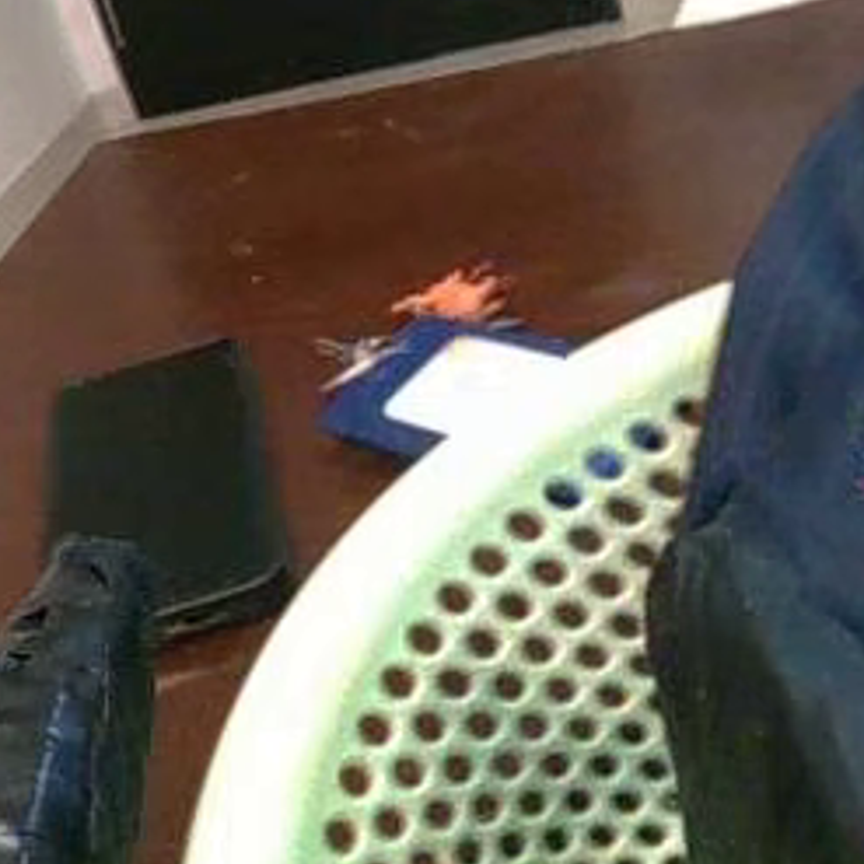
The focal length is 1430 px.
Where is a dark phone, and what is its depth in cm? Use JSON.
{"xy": [155, 438], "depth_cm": 49.9}
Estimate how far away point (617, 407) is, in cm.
28.1
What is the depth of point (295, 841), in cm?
21.2
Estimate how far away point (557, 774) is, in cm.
27.3
